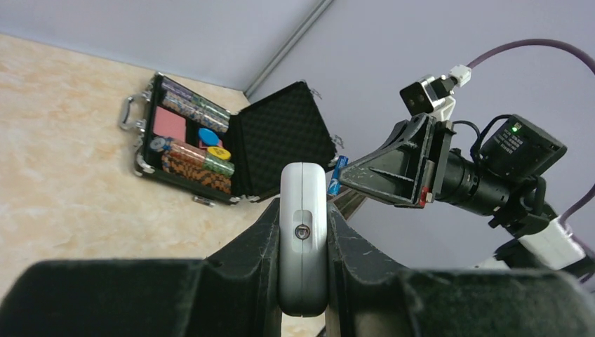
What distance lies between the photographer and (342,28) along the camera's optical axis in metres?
0.92

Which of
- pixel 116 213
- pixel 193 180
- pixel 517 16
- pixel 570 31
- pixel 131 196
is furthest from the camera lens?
pixel 517 16

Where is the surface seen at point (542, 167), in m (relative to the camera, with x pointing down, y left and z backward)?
(-0.001, -0.263, -0.328)

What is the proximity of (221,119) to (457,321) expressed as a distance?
2.468 ft

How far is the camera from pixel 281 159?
0.67 m

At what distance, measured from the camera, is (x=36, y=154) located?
0.41 metres

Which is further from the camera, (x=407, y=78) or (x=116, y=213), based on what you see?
(x=407, y=78)

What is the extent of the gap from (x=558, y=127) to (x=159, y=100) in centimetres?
88.8

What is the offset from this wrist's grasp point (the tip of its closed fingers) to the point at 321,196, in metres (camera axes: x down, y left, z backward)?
(-0.009, -0.007, 0.040)

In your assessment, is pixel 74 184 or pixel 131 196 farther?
pixel 131 196

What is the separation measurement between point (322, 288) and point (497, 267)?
23.71 inches

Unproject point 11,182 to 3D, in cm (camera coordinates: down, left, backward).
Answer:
(1.8, 36.1, -37.2)

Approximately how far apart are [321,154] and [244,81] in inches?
21.29

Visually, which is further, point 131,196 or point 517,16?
point 517,16

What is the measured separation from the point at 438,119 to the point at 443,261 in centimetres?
62.3

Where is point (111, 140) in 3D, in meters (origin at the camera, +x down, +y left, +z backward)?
(-0.049, 0.330, -0.521)

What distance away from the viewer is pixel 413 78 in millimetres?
830

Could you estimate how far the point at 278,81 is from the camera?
1.04m

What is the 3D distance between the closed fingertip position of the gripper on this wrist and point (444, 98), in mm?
282

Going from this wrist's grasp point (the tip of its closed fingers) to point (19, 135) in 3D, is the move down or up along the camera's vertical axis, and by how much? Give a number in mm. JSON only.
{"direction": "up", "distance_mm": 66}

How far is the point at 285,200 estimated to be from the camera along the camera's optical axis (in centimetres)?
10.9

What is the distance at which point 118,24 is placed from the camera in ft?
2.05

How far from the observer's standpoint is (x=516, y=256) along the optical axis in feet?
1.75

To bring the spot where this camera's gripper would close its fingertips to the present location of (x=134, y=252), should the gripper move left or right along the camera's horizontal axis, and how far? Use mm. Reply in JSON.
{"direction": "left", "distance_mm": 238}

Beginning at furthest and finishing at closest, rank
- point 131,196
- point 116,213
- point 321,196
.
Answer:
point 131,196 > point 116,213 > point 321,196

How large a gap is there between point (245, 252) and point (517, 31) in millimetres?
885

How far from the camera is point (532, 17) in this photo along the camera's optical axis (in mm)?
693
